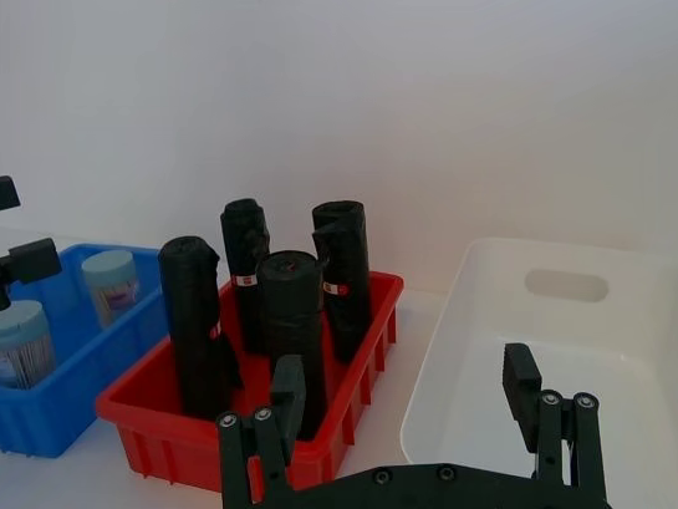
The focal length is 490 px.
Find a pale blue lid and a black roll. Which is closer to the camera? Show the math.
Pale blue lid: at (23, 324), depth ≈ 41.8 cm
Black roll: at (290, 274), depth ≈ 33.5 cm
Depths: 33.5 < 41.8
Closer: black roll
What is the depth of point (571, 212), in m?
0.540
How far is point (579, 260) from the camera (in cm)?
48.2
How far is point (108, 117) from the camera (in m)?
0.662
